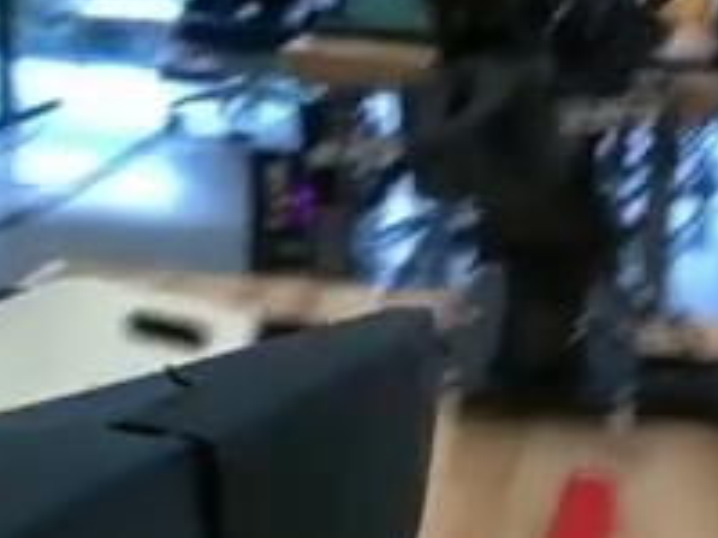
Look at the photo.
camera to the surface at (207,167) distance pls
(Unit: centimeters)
about 414 cm
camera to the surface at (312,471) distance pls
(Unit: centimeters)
about 8 cm
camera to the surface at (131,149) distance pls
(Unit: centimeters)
about 426 cm
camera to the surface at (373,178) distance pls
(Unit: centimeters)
about 57 cm
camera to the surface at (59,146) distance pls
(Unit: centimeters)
about 431 cm
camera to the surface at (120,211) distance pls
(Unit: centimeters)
about 365 cm
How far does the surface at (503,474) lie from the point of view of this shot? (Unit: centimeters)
about 67 cm
